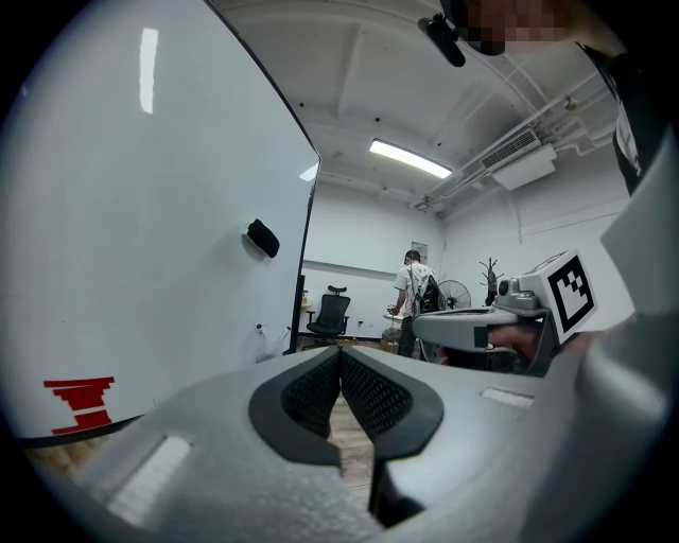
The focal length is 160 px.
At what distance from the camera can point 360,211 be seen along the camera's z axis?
10.281 ft

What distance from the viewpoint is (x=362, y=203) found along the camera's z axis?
3153mm

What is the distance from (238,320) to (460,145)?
10.905 ft

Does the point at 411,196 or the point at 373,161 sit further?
the point at 411,196

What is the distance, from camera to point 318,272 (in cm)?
295.5

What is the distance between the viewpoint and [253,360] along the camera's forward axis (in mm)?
410

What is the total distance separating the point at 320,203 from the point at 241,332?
119.25 inches

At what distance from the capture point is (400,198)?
3190 mm

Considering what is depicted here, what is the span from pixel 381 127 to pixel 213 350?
9.449 ft

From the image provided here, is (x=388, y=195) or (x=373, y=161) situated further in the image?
(x=388, y=195)

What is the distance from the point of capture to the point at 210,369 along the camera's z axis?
273 mm

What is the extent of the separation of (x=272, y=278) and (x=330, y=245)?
2.554 m

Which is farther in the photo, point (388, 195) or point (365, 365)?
point (388, 195)

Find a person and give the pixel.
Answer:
(412,292)

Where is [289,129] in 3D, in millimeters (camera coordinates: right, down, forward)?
(-178, -492, 440)

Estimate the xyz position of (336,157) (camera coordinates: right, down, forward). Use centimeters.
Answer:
(-5.4, -201.9, 252.3)

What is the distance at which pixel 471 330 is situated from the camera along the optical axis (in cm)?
11.2

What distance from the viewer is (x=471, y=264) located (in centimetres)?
261.5
